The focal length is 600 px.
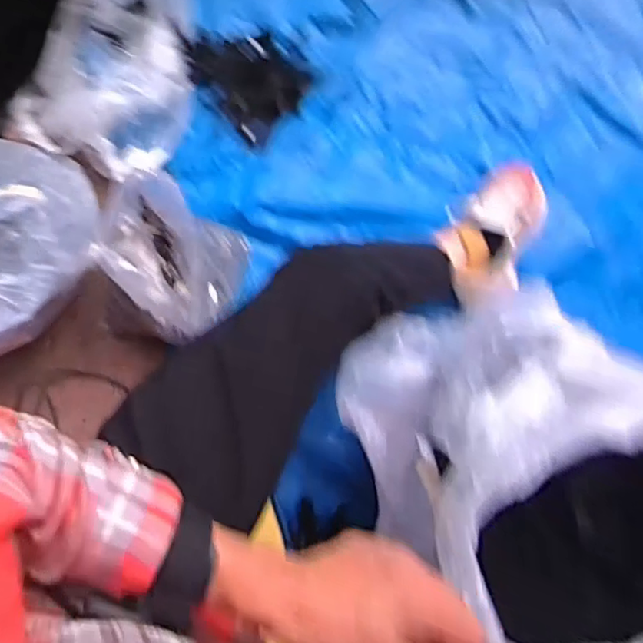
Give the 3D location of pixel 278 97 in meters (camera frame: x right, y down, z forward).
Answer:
(-0.071, -0.389, 0.984)

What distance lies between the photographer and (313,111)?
1.004 m

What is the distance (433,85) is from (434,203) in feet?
0.851

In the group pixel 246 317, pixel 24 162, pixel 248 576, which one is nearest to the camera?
pixel 248 576

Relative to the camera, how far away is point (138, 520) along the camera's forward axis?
13.80 inches

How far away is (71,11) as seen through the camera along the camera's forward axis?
778mm

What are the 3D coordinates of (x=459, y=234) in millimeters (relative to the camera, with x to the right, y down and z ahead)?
(190, -137, 922)

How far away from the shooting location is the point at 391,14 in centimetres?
105.1

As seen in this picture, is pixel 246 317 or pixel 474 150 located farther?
pixel 474 150

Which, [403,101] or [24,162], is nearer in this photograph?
[24,162]

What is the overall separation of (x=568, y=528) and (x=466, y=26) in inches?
33.72

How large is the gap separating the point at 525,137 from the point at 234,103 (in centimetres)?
50.5

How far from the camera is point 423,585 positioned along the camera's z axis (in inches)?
15.46

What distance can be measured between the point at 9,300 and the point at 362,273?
1.368ft

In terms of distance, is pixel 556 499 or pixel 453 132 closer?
pixel 556 499

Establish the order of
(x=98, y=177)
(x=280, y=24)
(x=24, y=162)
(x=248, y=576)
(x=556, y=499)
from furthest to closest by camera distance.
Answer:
(x=280, y=24) > (x=98, y=177) > (x=24, y=162) > (x=556, y=499) > (x=248, y=576)

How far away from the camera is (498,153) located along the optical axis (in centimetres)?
107.0

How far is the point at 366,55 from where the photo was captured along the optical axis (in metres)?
1.047

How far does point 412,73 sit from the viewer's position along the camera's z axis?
1.067 metres

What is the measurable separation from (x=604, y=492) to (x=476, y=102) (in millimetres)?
692

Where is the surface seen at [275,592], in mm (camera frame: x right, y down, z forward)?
(-32, 141, 374)

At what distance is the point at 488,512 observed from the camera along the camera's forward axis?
1.853 feet

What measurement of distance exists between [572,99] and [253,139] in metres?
0.574
